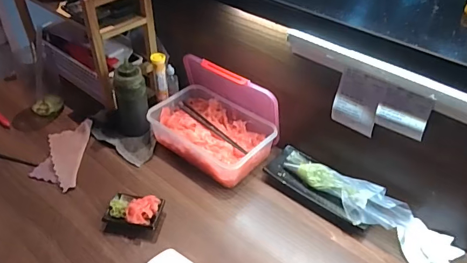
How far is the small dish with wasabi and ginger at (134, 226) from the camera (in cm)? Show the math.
Opposite edges: (107, 207), (160, 214)
Actual size ≈ 10.0 cm
Size in the image = √((160 - 107)² + (214 - 207)²) = 53 px
Focal length ≈ 400 px
Distance = focal length · actual size / size in the image = 400 · 10.0 / 53 = 75.5 cm
